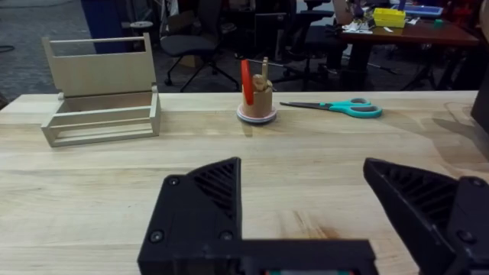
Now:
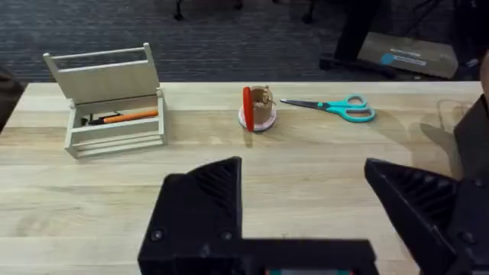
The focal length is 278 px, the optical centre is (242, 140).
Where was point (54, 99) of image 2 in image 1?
[43, 104]
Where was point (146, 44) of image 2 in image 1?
[145, 34]
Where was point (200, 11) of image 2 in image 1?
hidden
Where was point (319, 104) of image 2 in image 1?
[321, 104]
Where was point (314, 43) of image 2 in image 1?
hidden
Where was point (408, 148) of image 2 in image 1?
[425, 136]
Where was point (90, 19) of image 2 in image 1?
hidden
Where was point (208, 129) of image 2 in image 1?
[204, 124]
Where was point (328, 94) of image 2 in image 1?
[330, 99]
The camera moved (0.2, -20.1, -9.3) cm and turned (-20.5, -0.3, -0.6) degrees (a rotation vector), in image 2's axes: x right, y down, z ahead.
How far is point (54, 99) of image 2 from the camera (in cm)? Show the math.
In image 1: (43, 104)
Lens distortion: small
Without the rotation = (43, 104) rotated by (20.5, 0.3, 0.6) degrees = (22, -9)
Shift in y = -9 − 99 = -108 px
Pixels from centre = -9 − 140 = -149 px
Depth = (focal length × move down − pixels from centre × move ahead) ÷ shift = (278 × (-20.1) − (-149) × (-9.3)) ÷ (-108) = (-5587.8 − 1385.7) ÷ (-108) = -6973.5 ÷ (-108) = 64.6 cm
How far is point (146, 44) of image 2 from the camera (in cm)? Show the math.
In image 1: (145, 34)
Lens distortion: small
Without the rotation = (145, 34) rotated by (20.5, 0.3, 0.6) degrees = (125, -106)
Shift in y = -106 − 44 = -150 px
Pixels from centre = -106 − 140 = -246 px
Depth = (focal length × move down − pixels from centre × move ahead) ÷ shift = (278 × (-20.1) − (-246) × (-9.3)) ÷ (-150) = (-5587.8 − 2287.8) ÷ (-150) = -7875.6 ÷ (-150) = 52.5 cm
